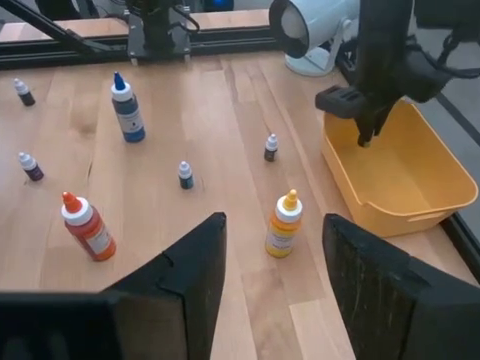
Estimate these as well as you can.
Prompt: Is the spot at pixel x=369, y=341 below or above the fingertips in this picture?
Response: below

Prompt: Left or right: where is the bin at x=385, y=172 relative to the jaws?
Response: right

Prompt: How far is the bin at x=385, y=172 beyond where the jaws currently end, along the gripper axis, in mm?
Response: 376

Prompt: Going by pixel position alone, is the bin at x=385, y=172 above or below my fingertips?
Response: above

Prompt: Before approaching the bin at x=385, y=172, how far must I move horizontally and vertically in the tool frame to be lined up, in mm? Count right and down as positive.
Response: 207, 113

